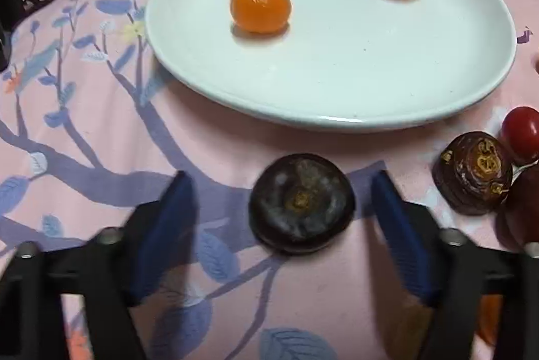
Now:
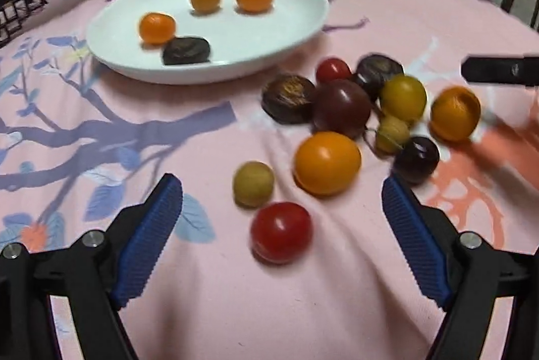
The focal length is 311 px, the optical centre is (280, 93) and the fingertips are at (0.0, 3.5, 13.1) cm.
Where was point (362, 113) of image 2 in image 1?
out of view
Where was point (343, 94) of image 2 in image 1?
out of view
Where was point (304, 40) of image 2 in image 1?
[501, 79]
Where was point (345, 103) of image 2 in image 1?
out of view
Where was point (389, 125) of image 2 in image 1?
out of view
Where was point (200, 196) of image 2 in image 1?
[332, 336]
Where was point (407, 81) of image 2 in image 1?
out of view
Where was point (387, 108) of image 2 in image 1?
out of view
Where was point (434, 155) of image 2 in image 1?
out of view
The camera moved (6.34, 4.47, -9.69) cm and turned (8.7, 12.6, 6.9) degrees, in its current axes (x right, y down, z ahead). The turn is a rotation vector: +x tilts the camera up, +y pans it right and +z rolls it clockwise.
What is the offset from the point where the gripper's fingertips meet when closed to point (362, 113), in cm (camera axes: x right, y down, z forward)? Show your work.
In image 1: out of view, so can't triangulate
Depth ≈ 19.9 cm
Right of the camera ≈ 5.4 cm
Down from the camera ≈ 1.3 cm
Offset = (right, down, depth) - fingertips = (5.4, 1.3, 19.9) - (0.0, 3.5, 13.1) = (5.4, -2.2, 6.8) cm
Would the fingertips close on that exact spot? no
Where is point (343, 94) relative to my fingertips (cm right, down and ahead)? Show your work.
In image 1: out of view, so can't triangulate
Depth ≈ 20.0 cm
Right of the camera = (x - centre x) × depth / focal length = (343 - 280) × 20.0 / 311 = 4.1 cm
Down from the camera = (y - centre y) × depth / focal length = (94 - 93) × 20.0 / 311 = 0.1 cm
Offset = (right, down, depth) - fingertips = (4.1, 0.1, 20.0) - (0.0, 3.5, 13.1) = (4.1, -3.4, 6.9) cm
Would the fingertips close on that exact spot? no
